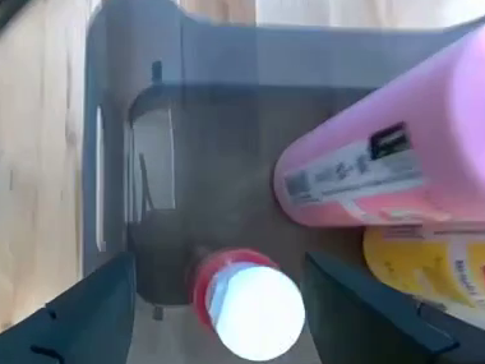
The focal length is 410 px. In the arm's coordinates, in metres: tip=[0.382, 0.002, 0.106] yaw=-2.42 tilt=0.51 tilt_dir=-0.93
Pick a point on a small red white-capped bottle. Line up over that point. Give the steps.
Small red white-capped bottle: pixel (248, 304)
Going straight down, the gripper lands at: (214, 263)
Error right in the image ~ 0.008 m
Error up in the image ~ -0.012 m
Image right, in the arm's axes = (cos(yaw), sin(yaw)) = (cos(-2.42), sin(-2.42)) = (-0.751, -0.661)
Image up, in the arm's axes = (-sin(yaw), cos(yaw)) = (0.661, -0.751)
Move = error right * image right + error up * image up = 0.008 * (-0.751, -0.661) + (-0.012) * (0.661, -0.751) = (-0.014, 0.004) m
Goal = tip + move = (0.382, 0.002) + (-0.014, 0.004) = (0.368, 0.006) m
Distance to move = sqrt((-0.014)**2 + 0.004**2) = 0.015 m
Lined up before the move (within 0.02 m)? 0.015 < 0.02, so yes
